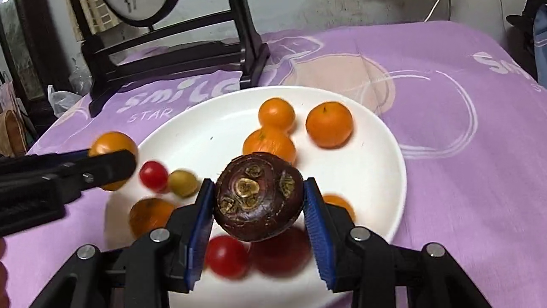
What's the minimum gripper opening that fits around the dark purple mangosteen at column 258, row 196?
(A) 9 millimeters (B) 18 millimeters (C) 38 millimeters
(C) 38 millimeters
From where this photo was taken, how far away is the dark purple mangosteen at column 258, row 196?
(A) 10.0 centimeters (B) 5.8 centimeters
(A) 10.0 centimeters
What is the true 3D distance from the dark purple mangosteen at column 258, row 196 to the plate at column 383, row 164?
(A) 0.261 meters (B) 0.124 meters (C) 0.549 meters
(B) 0.124 meters
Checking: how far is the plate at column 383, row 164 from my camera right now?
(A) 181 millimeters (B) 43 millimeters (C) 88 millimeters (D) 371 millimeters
(A) 181 millimeters
